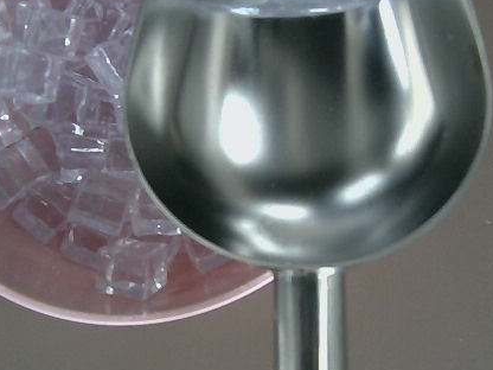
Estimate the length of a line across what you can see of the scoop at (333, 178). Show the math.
Real size ≈ 8.4 cm
Edge pixels: (145, 181), (467, 177)
Size in the image = √((467 - 145)² + (181 - 177)²) = 322 px
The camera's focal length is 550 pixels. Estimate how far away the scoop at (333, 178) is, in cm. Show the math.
Depth = focal length · real size / size in the image = 550 · 8.4 / 322 = 14.3 cm
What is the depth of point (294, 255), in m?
0.12
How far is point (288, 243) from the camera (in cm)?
12.5
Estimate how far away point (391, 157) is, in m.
0.14
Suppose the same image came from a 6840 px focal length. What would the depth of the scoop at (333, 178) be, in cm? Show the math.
Depth = focal length · real size / size in the image = 6840 · 8.4 / 322 = 178.4 cm
